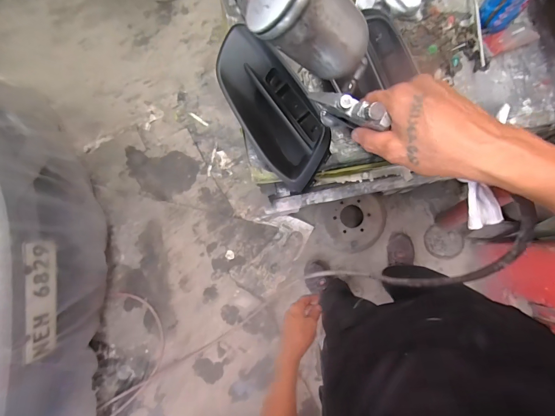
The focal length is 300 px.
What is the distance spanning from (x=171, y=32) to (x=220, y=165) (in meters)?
0.671

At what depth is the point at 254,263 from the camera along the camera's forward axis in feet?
4.349

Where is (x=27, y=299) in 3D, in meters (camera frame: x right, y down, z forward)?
(-0.766, 0.280, 0.917)

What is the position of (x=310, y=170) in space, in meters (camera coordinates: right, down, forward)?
(0.057, -0.065, 0.522)

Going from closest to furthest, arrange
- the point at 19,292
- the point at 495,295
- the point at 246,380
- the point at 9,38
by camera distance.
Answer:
the point at 19,292
the point at 495,295
the point at 246,380
the point at 9,38

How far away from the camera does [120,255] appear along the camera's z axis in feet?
4.505

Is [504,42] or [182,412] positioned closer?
[504,42]

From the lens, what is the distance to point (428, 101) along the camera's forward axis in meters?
0.251

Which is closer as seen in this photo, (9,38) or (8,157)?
(8,157)

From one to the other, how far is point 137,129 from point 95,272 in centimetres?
67.5

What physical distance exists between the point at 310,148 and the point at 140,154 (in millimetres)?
1164

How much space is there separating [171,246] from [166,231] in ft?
0.243

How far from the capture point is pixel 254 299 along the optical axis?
1336 mm

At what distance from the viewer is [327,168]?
57.9 centimetres

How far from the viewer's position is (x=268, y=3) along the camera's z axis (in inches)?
10.08

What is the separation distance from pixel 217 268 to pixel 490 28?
1200mm

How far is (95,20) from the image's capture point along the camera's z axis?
1.466 meters

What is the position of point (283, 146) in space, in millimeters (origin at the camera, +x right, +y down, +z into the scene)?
(12, -118, 571)

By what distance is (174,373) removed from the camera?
4.341 feet

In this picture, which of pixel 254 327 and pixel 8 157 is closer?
pixel 8 157

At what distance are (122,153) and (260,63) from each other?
111.8 centimetres

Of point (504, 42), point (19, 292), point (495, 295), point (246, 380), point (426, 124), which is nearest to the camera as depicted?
point (426, 124)

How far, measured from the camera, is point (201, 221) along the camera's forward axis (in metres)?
1.371
